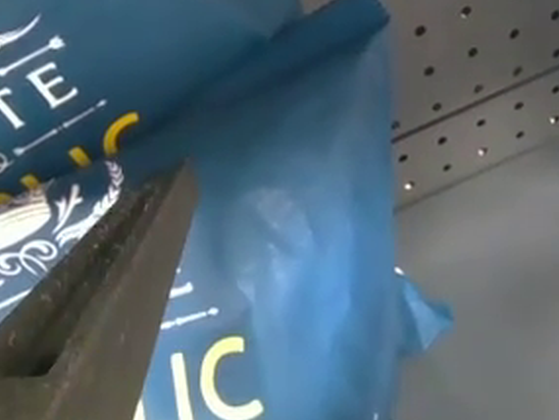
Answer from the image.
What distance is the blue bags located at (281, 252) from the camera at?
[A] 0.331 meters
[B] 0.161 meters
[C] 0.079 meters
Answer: [B]
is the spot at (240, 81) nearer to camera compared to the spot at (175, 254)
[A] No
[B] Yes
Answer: [A]
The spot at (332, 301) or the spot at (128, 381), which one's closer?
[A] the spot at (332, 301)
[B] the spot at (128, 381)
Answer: [B]
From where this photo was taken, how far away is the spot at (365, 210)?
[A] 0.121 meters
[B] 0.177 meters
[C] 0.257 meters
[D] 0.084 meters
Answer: [B]
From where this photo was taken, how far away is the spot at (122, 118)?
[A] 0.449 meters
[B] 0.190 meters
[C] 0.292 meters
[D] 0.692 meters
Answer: [B]
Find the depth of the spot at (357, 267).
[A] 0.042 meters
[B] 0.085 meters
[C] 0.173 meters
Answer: [C]
